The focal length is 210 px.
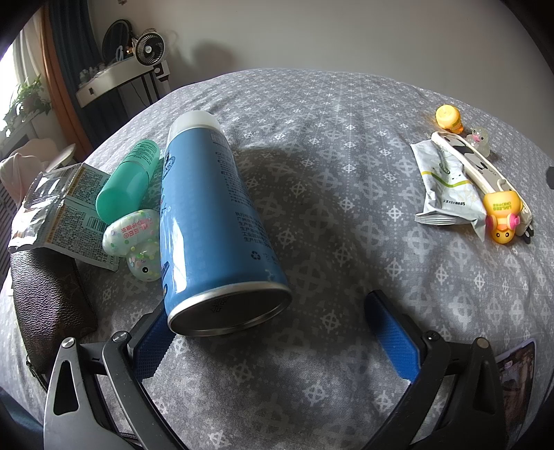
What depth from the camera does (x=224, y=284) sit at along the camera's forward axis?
6.1 centimetres

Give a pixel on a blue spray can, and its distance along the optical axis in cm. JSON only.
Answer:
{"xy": [211, 222], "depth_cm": 7.6}

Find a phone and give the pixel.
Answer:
[515, 374]

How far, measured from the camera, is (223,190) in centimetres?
9.1

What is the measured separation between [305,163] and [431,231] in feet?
0.367

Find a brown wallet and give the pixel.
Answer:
[44, 304]

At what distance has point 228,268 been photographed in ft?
0.212

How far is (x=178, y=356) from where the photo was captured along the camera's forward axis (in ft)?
0.277

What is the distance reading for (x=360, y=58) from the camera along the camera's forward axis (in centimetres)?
66.0

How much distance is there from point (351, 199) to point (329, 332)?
3.57 inches

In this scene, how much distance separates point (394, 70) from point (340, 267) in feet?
3.413

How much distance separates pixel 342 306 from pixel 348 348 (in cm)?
2.2

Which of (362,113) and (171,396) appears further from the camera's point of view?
(362,113)

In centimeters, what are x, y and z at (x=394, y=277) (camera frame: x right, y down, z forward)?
(6.7, 2.6, 10.2)

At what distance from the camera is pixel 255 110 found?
251 millimetres

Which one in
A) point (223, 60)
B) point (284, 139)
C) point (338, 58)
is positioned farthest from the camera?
point (223, 60)

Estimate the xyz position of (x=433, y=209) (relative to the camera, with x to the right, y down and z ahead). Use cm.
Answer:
(10.1, -1.3, 10.6)

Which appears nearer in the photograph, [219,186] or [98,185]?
[219,186]

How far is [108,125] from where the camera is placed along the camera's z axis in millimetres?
1033

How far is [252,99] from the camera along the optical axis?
0.922 ft

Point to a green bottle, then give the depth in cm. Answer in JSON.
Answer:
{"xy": [128, 179], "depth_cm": 12.1}
